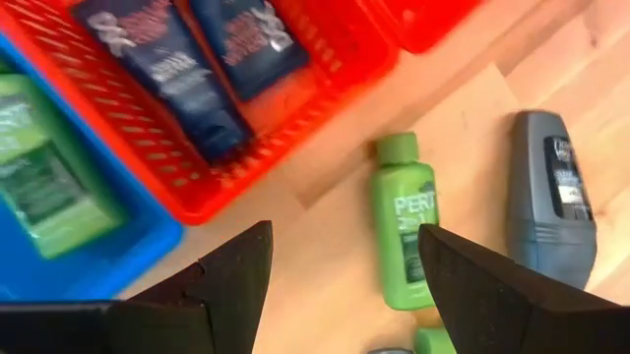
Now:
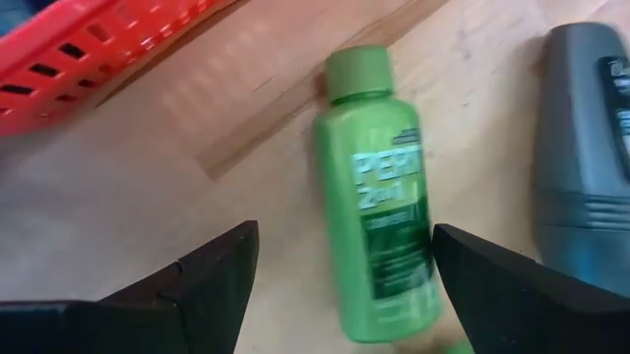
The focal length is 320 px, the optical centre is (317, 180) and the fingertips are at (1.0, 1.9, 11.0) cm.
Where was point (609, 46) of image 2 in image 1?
[552, 129]
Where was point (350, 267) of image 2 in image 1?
[390, 264]
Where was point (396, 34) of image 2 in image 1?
[419, 116]
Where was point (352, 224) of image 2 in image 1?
[393, 239]
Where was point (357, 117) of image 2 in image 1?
[398, 176]
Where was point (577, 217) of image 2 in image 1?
[530, 236]
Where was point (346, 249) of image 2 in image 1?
[388, 253]
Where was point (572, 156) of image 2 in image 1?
[527, 198]
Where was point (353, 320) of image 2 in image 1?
[394, 296]
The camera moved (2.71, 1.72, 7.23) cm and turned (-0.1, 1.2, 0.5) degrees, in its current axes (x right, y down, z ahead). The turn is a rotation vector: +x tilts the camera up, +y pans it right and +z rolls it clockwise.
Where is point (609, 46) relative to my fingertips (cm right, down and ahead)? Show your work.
Match in image 1: (552, 129)
Lens distortion: small
Without the rotation = (552, 129) rotated by (0.1, -1.2, -0.5) degrees = (541, 127)
Parallax in y = 127 − 46 = 81 px
Pixels from centre = 127 − 180 = -53 px
Depth = (focal length × move down − pixels from centre × move ahead) / parallax = (320 × 1.72 − (-53) × 7.23) / 81 = (550.4 − (-383.19)) / 81 = 933.59 / 81 = 11.5 cm
Right of the camera = (x − centre x) × depth / focal length = (609 − 317) × 11.5 / 320 = 10.5 cm
Down from the camera = (y − centre y) × depth / focal length = (46 − 180) × 11.5 / 320 = -4.8 cm
Offset = (right, down, depth) − fingertips = (10.5, -4.8, 11.5) − (1.0, 1.9, 11.0) = (9.5, -6.7, 0.5) cm
Would closing now pinch that exact spot? no
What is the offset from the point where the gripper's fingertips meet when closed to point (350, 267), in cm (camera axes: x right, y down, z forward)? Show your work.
Match in image 1: (390, 264)
Lens distortion: small
Without the rotation = (390, 264) rotated by (0.1, -1.2, -0.5) degrees = (384, 262)
Parallax in x = 384 − 350 = 34 px
Pixels from centre = 384 − 317 = 67 px
Depth = (focal length × move right − pixels from centre × move ahead) / parallax = (320 × 2.71 − 67 × 7.23) / 34 = (867.2 − 484.41) / 34 = 382.79 / 34 = 11.3 cm
Right of the camera = (x − centre x) × depth / focal length = (350 − 317) × 11.3 / 320 = 1.2 cm
Down from the camera = (y − centre y) × depth / focal length = (267 − 180) × 11.3 / 320 = 3.1 cm
Offset = (right, down, depth) − fingertips = (1.2, 3.1, 11.3) − (1.0, 1.9, 11.0) = (0.2, 1.2, 0.3) cm
Would closing now pinch that exact spot? maybe
